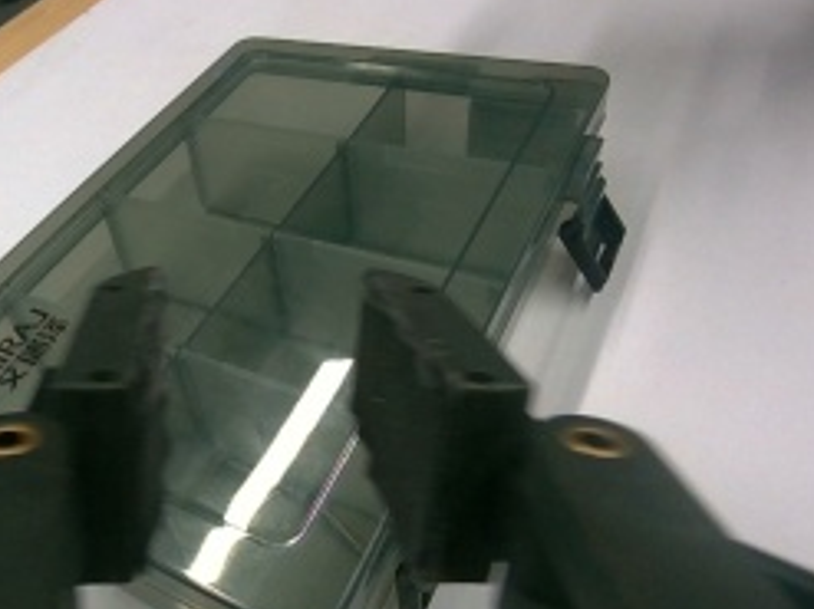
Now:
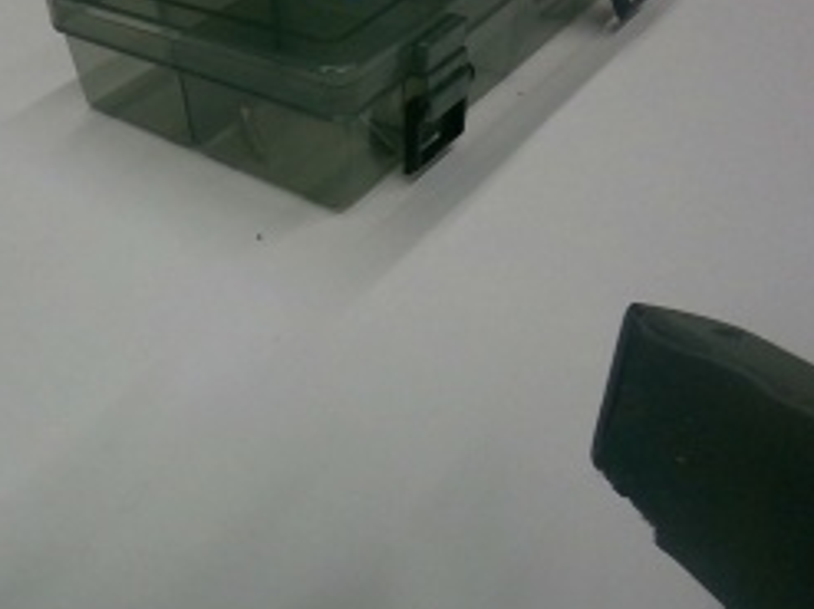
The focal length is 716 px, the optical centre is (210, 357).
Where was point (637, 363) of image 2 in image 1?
on the gripper
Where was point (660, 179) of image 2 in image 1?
hidden
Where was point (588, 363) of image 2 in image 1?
out of view
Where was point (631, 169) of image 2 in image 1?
hidden
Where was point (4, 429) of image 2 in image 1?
out of view
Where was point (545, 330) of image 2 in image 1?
out of view
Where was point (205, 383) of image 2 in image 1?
out of view
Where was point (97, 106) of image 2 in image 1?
out of view
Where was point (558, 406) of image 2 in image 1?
out of view
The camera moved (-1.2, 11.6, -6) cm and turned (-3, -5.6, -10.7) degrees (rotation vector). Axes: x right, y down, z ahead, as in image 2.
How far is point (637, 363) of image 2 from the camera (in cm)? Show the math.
Match in image 1: it moves with the camera, so can't triangulate
Estimated depth: about 8.5 cm
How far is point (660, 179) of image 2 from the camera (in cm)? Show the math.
Match in image 1: hidden, so can't triangulate
Estimated depth: about 20.7 cm
